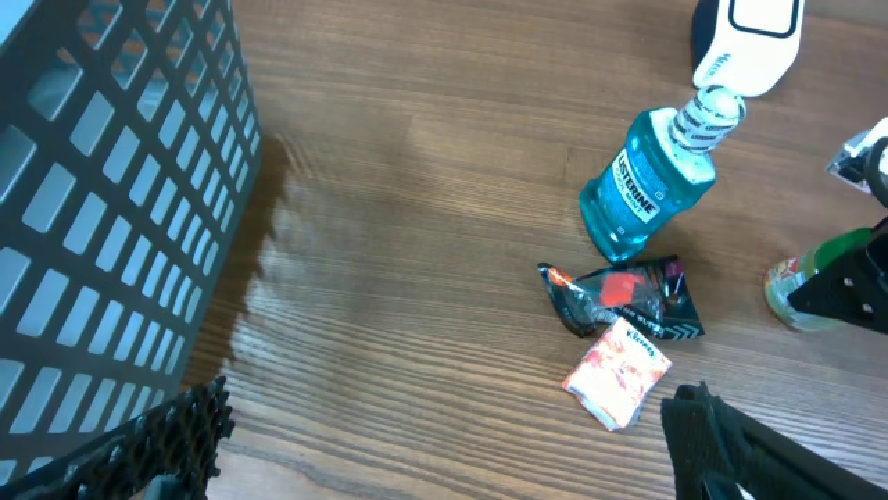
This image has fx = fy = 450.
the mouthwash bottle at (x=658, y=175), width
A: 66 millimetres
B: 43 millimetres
A: 66 millimetres
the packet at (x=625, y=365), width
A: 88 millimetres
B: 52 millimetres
B: 52 millimetres
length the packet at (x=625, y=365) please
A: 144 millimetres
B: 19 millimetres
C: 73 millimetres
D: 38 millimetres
C: 73 millimetres
